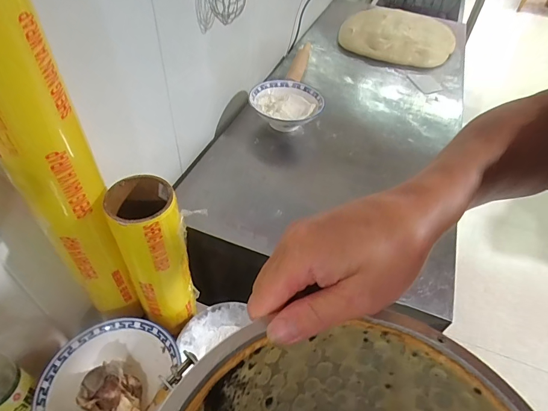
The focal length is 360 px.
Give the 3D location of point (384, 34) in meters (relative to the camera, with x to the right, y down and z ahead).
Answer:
(0.395, -0.612, 1.301)

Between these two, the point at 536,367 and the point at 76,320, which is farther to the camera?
the point at 536,367

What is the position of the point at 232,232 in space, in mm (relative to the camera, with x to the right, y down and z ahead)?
(-83, 53, 722)

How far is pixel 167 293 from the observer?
0.575 m

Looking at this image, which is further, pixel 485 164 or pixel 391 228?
pixel 485 164

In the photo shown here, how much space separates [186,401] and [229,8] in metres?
0.711

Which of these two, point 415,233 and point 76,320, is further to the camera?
point 76,320

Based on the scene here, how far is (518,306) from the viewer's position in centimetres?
161.5

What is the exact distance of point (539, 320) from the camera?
1567 millimetres

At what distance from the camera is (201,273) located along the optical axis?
3.469 ft

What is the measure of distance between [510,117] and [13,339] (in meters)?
0.678

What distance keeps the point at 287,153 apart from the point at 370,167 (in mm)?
212

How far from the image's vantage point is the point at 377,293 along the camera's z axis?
8.14 inches

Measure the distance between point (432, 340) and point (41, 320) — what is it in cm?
58.8

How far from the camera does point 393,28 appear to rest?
1.320 meters

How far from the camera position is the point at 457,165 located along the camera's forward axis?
0.265 metres

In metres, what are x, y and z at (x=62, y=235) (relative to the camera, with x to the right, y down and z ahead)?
(-0.271, 0.038, 0.467)

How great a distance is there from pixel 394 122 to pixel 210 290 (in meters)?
0.716

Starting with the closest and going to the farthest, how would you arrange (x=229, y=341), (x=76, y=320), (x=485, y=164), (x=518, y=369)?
(x=229, y=341), (x=485, y=164), (x=76, y=320), (x=518, y=369)

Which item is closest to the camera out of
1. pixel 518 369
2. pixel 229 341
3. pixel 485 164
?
pixel 229 341

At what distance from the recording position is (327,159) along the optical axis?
0.924 metres

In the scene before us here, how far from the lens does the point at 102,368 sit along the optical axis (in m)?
0.515

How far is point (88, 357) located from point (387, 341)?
50.5 centimetres
